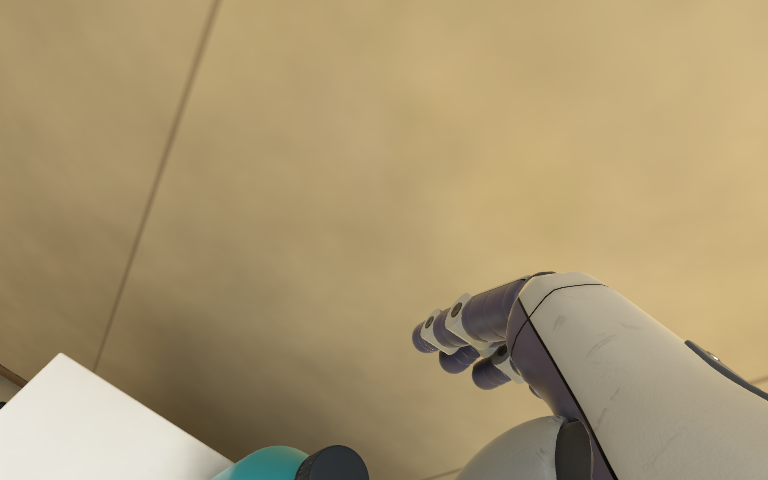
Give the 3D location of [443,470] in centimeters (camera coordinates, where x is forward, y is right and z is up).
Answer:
(59.6, 7.3, -28.3)

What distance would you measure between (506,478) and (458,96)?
9.46 inches

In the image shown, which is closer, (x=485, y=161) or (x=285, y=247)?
(x=485, y=161)

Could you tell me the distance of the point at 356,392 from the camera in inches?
21.66

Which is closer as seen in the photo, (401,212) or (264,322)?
(401,212)

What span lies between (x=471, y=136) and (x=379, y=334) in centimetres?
23.3

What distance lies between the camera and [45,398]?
0.313 metres

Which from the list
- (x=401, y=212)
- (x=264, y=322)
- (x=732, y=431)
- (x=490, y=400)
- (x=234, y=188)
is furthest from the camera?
(x=264, y=322)

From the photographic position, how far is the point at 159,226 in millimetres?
480

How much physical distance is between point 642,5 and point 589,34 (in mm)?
25

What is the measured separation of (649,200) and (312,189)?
23.3 cm

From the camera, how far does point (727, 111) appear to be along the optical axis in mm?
247

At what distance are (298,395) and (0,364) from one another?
2.423 feet

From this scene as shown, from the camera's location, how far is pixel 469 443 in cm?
53.5

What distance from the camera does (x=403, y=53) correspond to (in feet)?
0.938

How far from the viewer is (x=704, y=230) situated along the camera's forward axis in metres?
0.290

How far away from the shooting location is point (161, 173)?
42.8 centimetres

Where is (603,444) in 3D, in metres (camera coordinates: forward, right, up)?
(0.081, 0.037, -0.034)

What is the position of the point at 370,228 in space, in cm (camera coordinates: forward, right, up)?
(38.3, -1.1, 0.9)

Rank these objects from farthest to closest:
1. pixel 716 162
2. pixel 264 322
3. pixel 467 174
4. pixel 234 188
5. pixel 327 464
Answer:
pixel 264 322 > pixel 234 188 > pixel 467 174 > pixel 716 162 > pixel 327 464

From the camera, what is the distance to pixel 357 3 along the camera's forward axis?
0.908 ft

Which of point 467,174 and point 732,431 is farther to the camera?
point 467,174

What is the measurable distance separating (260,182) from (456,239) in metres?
0.164
